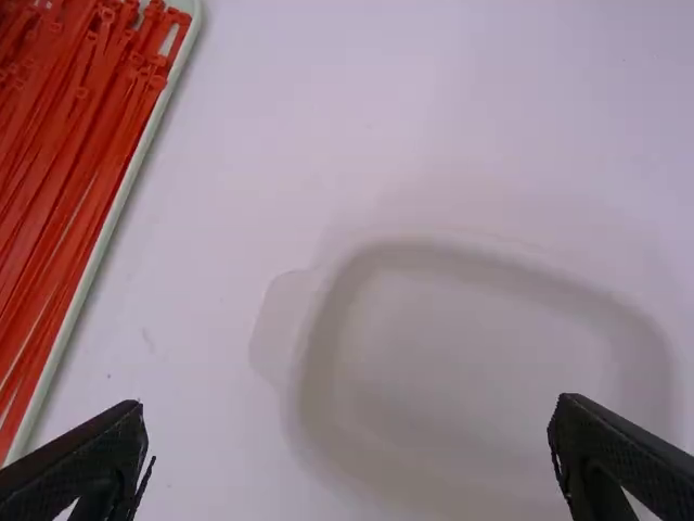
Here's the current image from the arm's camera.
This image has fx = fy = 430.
Operator: my fingertips and the shallow white container at (466, 359): how far apart? Give it in metres. Reply in plain English.
Robot: Distance is 0.170 m.
